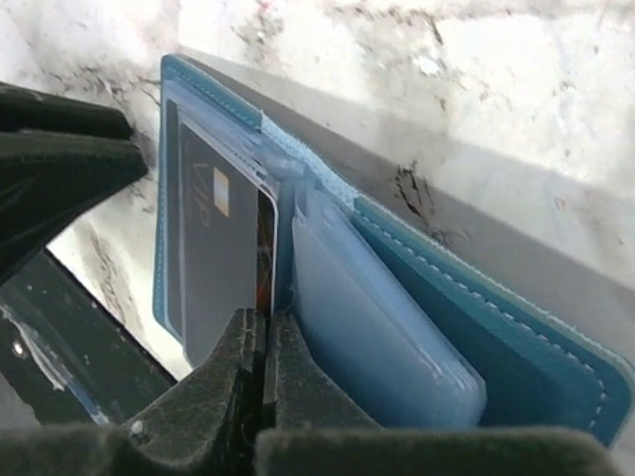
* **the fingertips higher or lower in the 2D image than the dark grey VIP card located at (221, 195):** lower
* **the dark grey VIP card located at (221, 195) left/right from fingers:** left by 1.2 cm
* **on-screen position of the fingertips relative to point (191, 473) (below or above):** above
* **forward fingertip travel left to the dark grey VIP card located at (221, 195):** 2.5 cm
